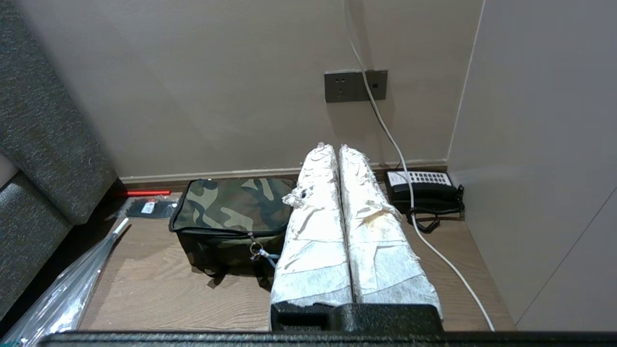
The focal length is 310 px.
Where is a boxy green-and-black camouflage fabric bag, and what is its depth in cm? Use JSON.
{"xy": [230, 218], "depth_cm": 79.2}
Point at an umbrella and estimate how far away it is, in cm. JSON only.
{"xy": [54, 314], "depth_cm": 76.4}
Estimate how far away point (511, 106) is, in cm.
66.6
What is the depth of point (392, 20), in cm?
76.3
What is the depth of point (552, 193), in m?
0.56
